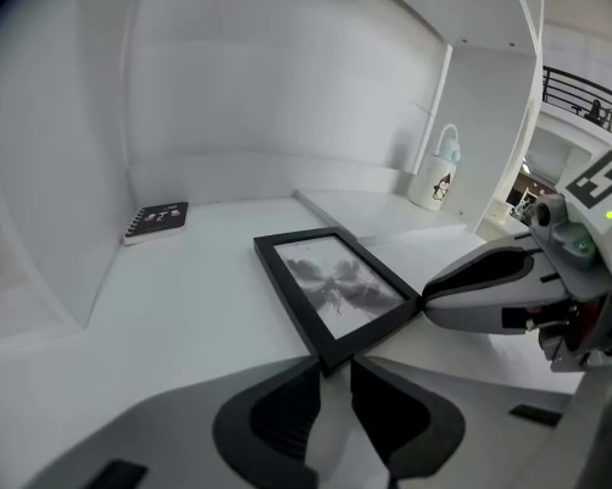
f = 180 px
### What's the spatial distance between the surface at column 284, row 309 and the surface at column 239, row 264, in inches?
2.9 inches.

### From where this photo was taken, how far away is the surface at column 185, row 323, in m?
0.120 metres.

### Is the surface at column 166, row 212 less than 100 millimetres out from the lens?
No.

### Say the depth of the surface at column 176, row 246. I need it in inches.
7.7 inches.

